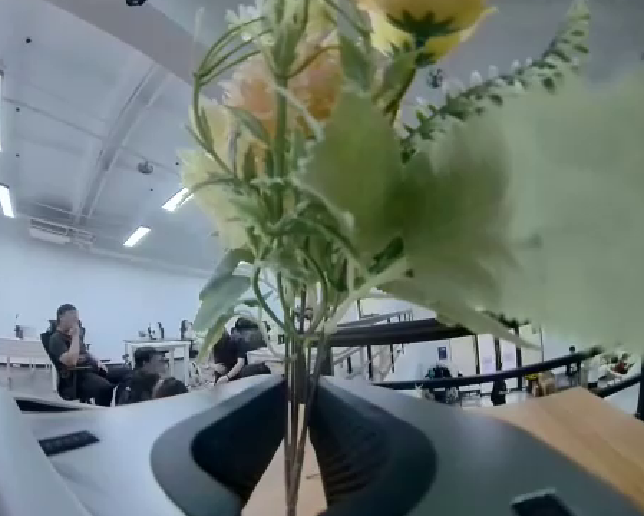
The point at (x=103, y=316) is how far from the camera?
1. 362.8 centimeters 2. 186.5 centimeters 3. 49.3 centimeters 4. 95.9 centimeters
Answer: 1
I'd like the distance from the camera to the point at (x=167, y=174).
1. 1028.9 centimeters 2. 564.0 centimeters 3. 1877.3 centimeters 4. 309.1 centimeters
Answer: 4
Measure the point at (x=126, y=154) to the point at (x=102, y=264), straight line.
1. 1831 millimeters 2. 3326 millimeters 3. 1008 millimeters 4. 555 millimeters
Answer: 2
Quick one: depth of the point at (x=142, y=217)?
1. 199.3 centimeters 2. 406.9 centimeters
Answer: 2
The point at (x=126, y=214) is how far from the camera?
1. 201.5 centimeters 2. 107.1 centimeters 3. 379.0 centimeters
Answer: 3
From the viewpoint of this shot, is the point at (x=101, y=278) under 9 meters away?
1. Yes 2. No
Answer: 1
